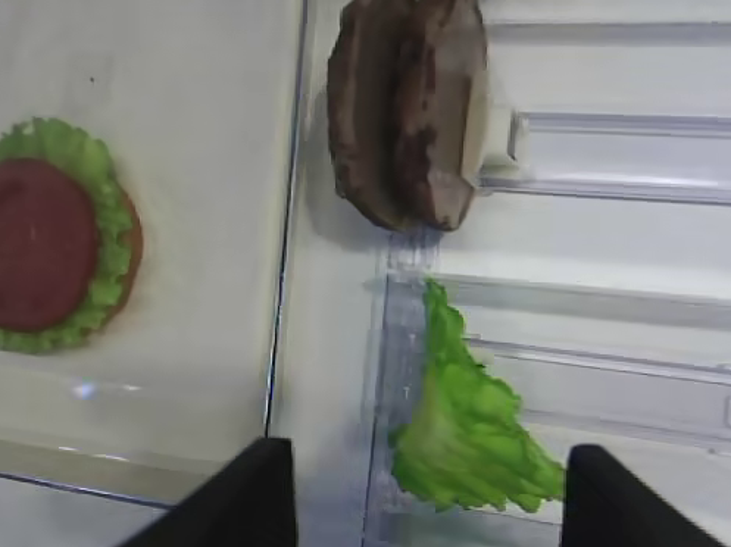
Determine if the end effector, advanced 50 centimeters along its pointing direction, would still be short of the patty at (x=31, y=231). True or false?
False
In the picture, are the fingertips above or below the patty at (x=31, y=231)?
Below
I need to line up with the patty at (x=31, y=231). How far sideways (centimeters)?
19.1 centimeters to the left
